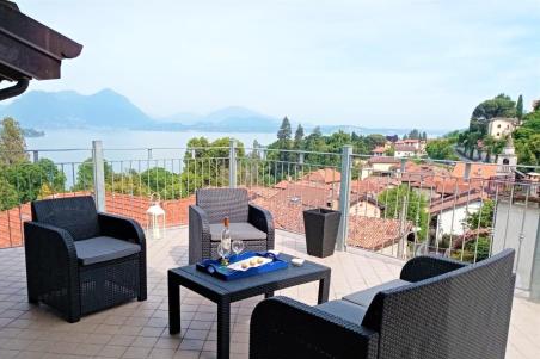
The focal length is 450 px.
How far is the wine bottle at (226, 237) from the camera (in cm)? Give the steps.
Edges: (226, 217), (225, 259)
Actual size ≈ 31.0 cm
Size in pixels = √((226 − 225)² + (259 − 217)²) = 42 px
Depth = focal length × actual size ÷ size in pixels = 450 × 31.0 ÷ 42 = 332.1 cm
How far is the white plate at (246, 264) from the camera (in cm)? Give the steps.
Edges: (230, 269), (269, 257)
Actual size ≈ 29.0 cm
Size in pixels = √((269 − 230)² + (269 − 257)²) = 41 px
Depth = focal length × actual size ÷ size in pixels = 450 × 29.0 ÷ 41 = 318.3 cm
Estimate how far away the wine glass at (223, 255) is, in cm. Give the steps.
Edges: (221, 243), (221, 264)
Actual size ≈ 15.9 cm
Size in pixels = 264 − 243 = 21 px
Depth = focal length × actual size ÷ size in pixels = 450 × 15.9 ÷ 21 = 340.7 cm
